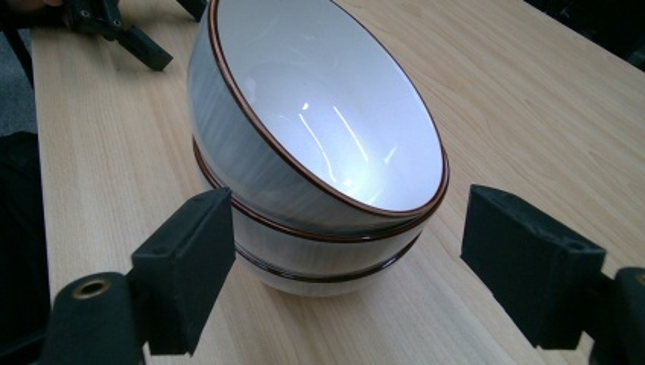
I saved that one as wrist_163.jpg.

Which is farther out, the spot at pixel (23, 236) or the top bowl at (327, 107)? The spot at pixel (23, 236)
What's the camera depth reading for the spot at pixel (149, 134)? 0.261 metres
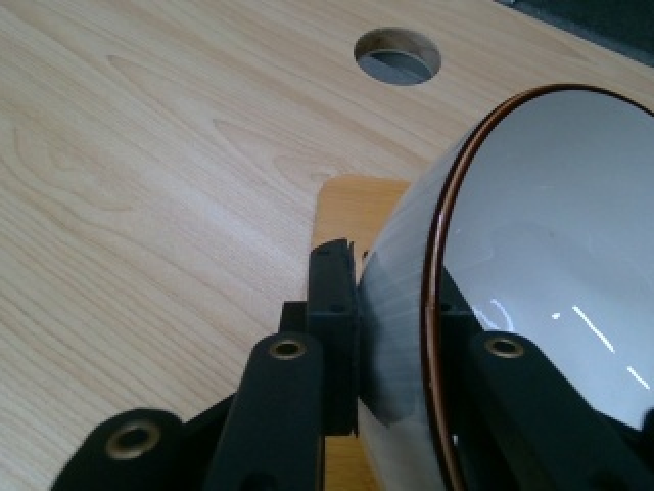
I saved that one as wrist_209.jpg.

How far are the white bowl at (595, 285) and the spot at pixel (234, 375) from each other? 0.124 metres
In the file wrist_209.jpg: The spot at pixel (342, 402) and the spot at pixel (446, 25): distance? 0.255 metres
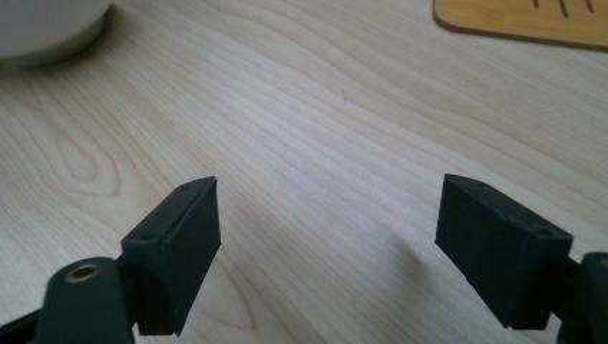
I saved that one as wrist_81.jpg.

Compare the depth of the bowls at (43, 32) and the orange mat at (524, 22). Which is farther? The orange mat
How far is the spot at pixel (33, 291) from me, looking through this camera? 0.106 metres
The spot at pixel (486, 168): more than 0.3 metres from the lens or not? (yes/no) No
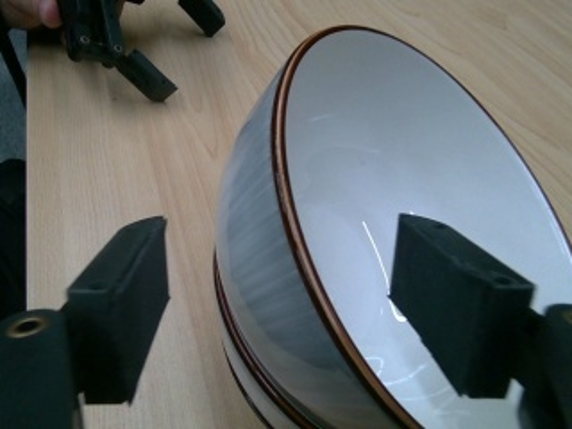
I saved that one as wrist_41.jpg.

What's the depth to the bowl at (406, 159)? 0.165 metres
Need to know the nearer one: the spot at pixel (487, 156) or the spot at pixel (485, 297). The spot at pixel (485, 297)
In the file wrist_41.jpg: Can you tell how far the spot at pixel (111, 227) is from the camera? 0.226 metres
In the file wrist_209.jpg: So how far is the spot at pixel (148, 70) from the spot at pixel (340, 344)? 0.214 metres
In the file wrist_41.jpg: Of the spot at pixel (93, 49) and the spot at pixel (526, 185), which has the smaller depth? The spot at pixel (526, 185)
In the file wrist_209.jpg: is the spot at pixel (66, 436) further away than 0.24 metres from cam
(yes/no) No
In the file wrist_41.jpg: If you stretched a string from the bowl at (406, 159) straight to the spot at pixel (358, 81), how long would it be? 0.040 metres
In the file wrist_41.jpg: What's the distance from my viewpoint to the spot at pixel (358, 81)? 0.146 metres
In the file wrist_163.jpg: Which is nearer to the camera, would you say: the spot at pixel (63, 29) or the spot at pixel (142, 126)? The spot at pixel (142, 126)
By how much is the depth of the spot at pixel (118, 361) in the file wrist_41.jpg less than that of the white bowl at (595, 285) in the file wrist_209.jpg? 0.068 metres
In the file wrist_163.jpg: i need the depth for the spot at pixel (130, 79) 0.297 metres
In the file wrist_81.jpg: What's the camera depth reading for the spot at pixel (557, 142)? 0.136 metres
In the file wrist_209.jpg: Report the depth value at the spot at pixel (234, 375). 0.161 metres
